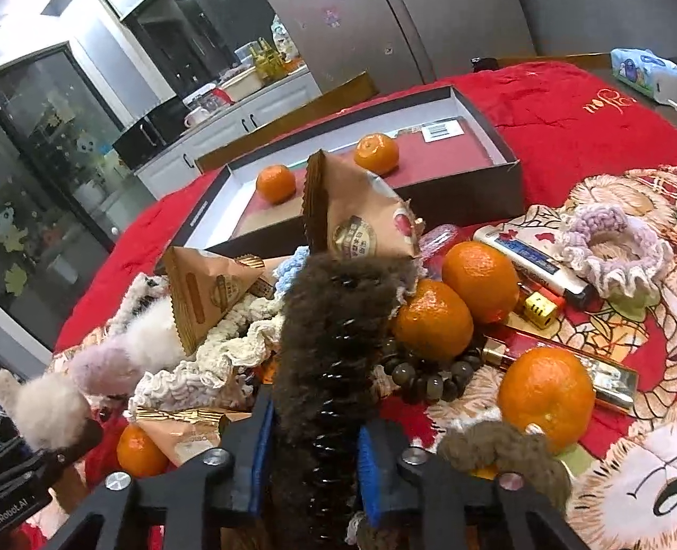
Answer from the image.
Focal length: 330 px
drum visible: no
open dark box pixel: (474, 189)
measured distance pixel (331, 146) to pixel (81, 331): 45 centimetres
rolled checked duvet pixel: rolled checked duvet not visible
